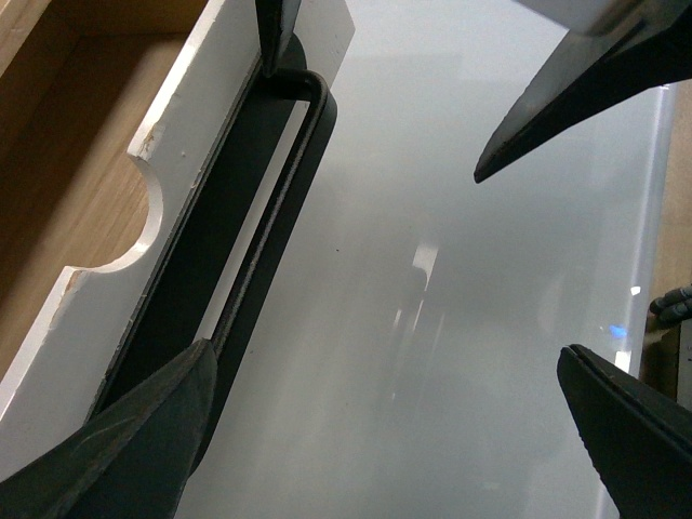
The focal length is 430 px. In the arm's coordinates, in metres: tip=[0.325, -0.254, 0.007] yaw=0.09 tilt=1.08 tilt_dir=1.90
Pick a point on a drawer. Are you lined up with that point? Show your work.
Drawer: at (123, 89)
Where the gripper would land if lowered vertically: (479, 445)
Gap right in the image ~ -0.177 m
Gap up in the image ~ 0.203 m
Image right, in the arm's axes = (cos(yaw), sin(yaw)) = (cos(0.09), sin(0.09)) = (0.996, 0.090)
Image up, in the arm's axes = (-sin(yaw), cos(yaw)) = (-0.090, 0.996)
Move = gap right * image right + gap up * image up = -0.177 * (0.996, 0.090) + 0.203 * (-0.090, 0.996) = (-0.195, 0.186) m
New position = tip + move = (0.325, -0.254) + (-0.195, 0.186) = (0.130, -0.068) m
Distance to move = sqrt((-0.195)**2 + 0.186**2) = 0.269 m
Lined up (within 0.02 m)? 0.269 >= 0.02, so no
